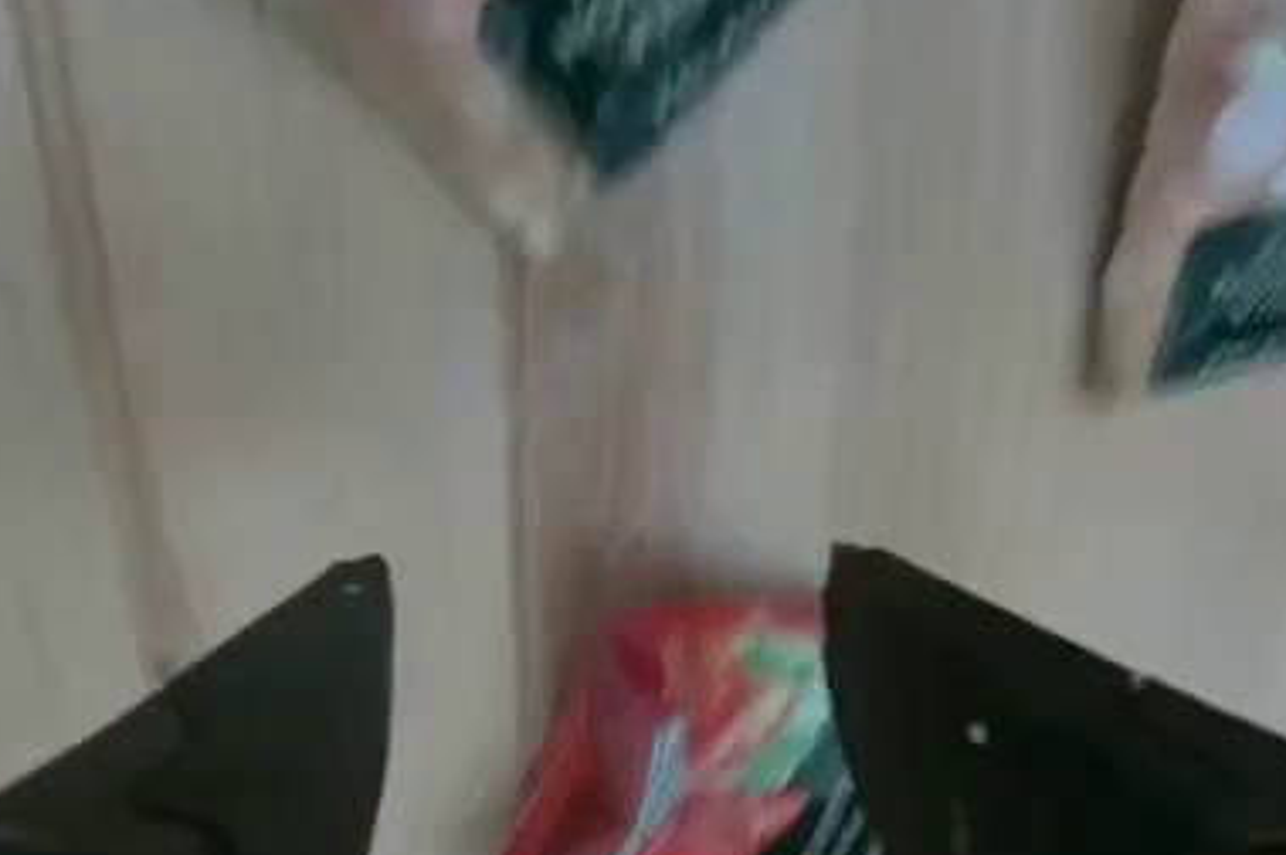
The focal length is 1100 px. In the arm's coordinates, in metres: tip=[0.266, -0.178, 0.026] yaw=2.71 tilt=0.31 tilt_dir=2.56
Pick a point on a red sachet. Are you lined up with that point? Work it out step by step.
Red sachet: at (676, 805)
Spot straight below the gripper: (505, 451)
Error right in the picture ≈ 0.026 m
Error up in the picture ≈ -0.064 m
Picture right, in the arm's axes = (cos(yaw), sin(yaw)) = (cos(2.71), sin(2.71)) = (-0.908, 0.418)
Picture up, in the arm's axes = (-sin(yaw), cos(yaw)) = (-0.418, -0.908)
Move = error right × picture right + error up × picture up = 0.026 × (-0.908, 0.418) + (-0.064) × (-0.418, -0.908) = (0.003, 0.069) m
Target = tip + move = (0.266, -0.178) + (0.003, 0.069) = (0.269, -0.109) m
Length of the move = √(0.003² + 0.069²) = 0.069 m
Lined up (within 0.02 m)? 0.069 ≥ 0.02, so no
